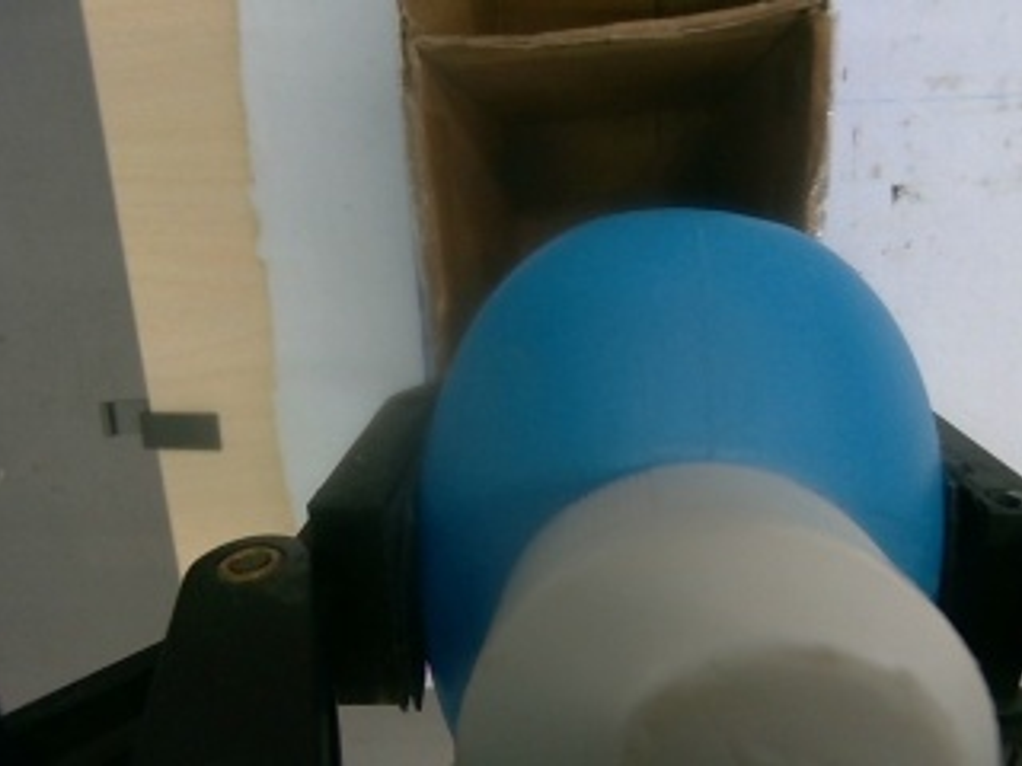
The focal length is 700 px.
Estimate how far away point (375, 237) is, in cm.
34.4
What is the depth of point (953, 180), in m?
0.315
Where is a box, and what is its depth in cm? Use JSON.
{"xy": [602, 148], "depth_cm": 31.9}
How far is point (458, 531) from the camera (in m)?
0.076
